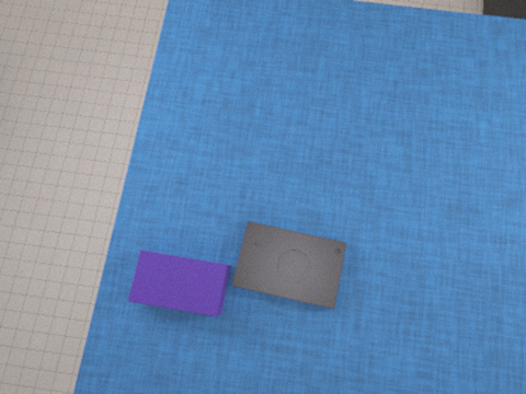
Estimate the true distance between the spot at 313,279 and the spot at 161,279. 0.188m
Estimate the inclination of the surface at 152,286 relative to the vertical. 90 degrees
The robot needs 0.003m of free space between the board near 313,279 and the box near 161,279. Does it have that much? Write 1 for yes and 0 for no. 1
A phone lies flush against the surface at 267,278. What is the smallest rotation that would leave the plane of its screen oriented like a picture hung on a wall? 90 degrees
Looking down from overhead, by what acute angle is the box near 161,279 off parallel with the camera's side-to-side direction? 10 degrees
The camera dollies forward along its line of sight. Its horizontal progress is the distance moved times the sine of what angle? 13 degrees
